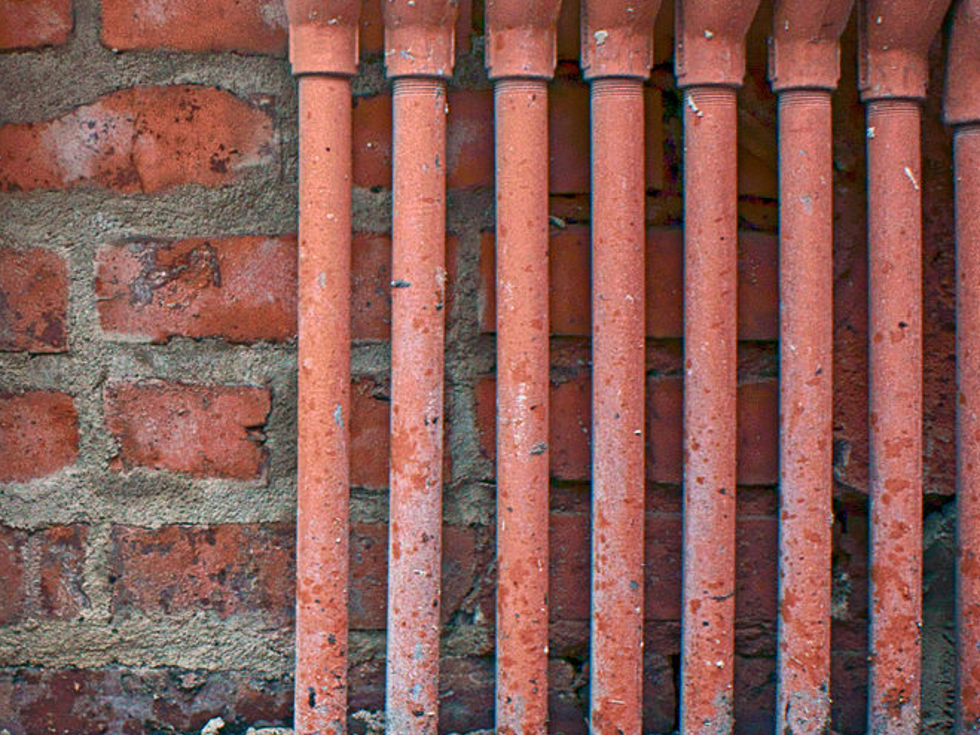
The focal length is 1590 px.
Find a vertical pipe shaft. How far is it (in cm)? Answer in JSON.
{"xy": [415, 448], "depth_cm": 89.9}
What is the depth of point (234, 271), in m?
0.963
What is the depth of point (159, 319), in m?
0.965
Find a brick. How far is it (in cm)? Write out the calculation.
Position in the image: (232, 289)
Endpoints: (97, 292), (454, 281)
Span in pixels = sqrt((454 - 97)^2 + (292 - 281)^2) = 357 px
Real span ≈ 21.6 cm
Depth = focal length * real span / span in pixels = 1590 * 21.6 / 357 = 96.2 cm
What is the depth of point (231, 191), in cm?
95.9
